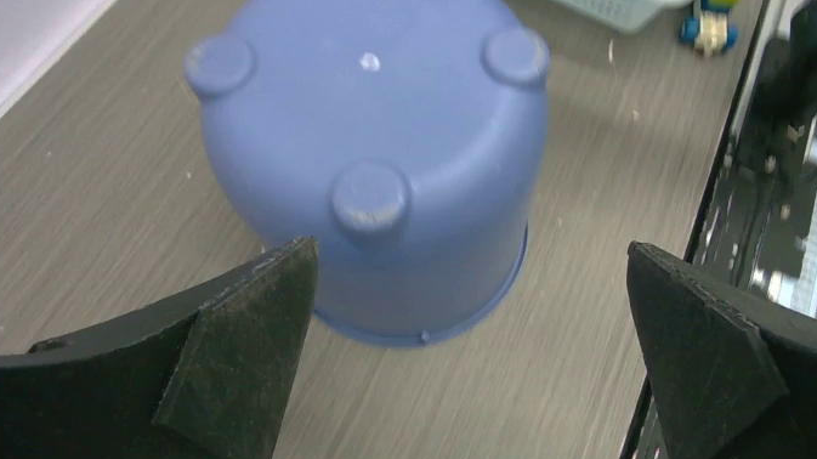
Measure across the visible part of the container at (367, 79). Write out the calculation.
True size ≈ 18.1 cm
Opposite edges: (263, 239), (528, 30)
Size in pixels = √((528 − 263)² + (239 − 30)²) = 337 px
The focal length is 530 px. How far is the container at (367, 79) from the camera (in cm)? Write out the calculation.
Depth = focal length × true size ÷ size in pixels = 530 × 18.1 ÷ 337 = 28.5 cm
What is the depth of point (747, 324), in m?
0.09
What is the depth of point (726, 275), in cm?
52.4
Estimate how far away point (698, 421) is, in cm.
10.1
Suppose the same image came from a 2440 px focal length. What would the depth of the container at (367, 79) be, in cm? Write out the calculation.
Depth = focal length × true size ÷ size in pixels = 2440 × 18.1 ÷ 337 = 131.1 cm
